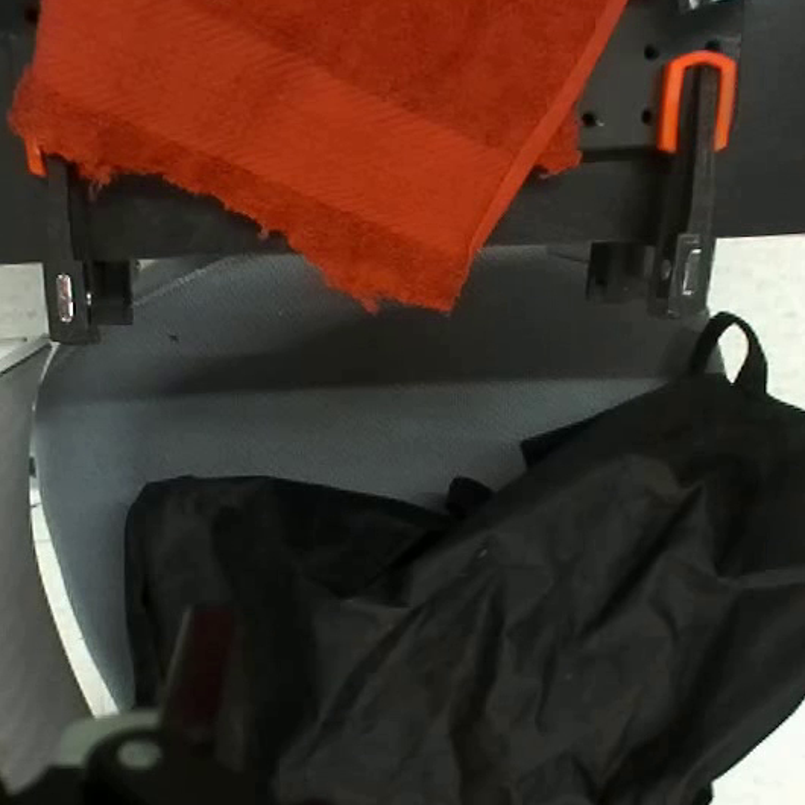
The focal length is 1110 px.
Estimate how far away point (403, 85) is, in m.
0.456
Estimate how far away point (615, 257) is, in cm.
51.9
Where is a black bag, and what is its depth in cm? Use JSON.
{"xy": [517, 661], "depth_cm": 63.1}
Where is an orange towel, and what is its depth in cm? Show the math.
Pixel: (342, 104)
Edges: (31, 145), (573, 145)
Size in pixels = 573 - 31 = 542 px
Actual size ≈ 22.2 cm
Distance = focal length * actual size / size in pixels = 1110 * 22.2 / 542 = 45.5 cm
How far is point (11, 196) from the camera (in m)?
0.491
